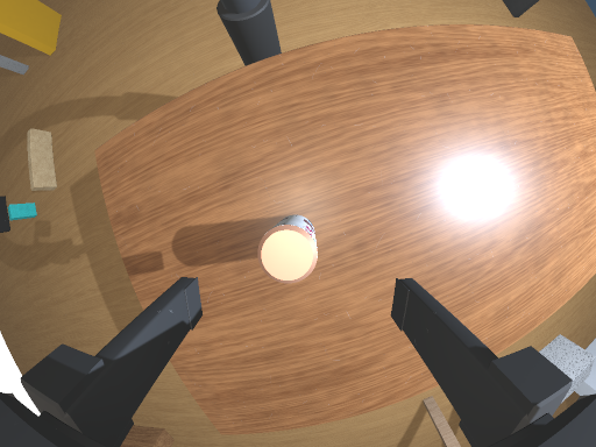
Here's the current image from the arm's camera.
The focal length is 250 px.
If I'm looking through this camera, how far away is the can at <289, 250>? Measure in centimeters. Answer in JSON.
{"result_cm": 21.6}
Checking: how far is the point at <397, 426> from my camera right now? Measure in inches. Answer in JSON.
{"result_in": 49.9}
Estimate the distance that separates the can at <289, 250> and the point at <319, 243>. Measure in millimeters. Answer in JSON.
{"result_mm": 139}
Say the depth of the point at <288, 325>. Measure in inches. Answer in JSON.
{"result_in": 14.4}
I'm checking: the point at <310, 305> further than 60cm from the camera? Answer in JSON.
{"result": false}
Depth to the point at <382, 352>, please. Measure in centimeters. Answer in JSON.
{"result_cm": 36.4}
